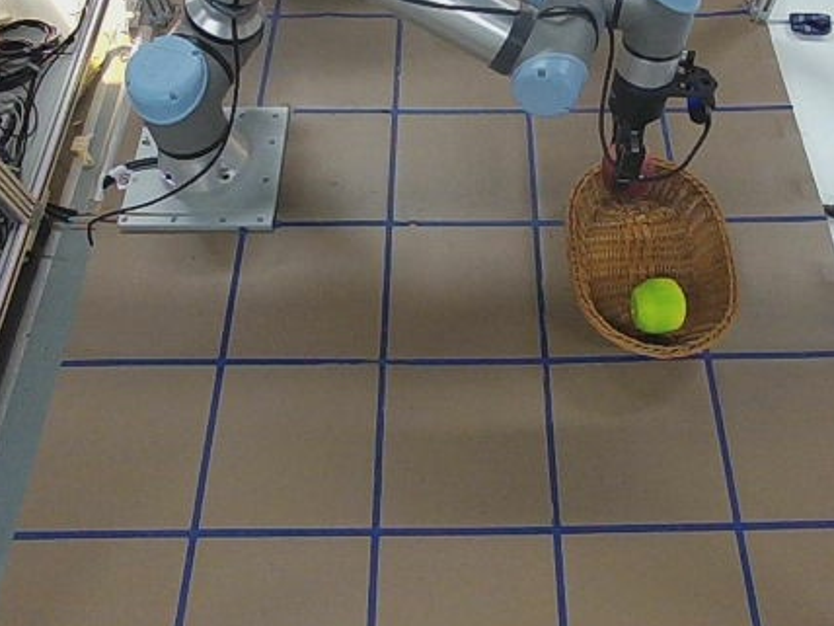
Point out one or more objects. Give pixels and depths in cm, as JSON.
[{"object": "green apple", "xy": [659, 305], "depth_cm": 100.5}, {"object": "small blue device", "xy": [799, 22], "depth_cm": 149.3}, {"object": "woven wicker basket", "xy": [653, 270], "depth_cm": 111.8}]
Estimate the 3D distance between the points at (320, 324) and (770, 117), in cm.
87.0
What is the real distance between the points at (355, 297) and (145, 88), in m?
0.426
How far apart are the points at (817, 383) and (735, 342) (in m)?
0.124
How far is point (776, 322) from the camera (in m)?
1.088
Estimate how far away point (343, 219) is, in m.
1.188
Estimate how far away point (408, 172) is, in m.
1.237
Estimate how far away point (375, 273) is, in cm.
113.6
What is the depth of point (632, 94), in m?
0.899
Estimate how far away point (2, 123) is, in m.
2.104
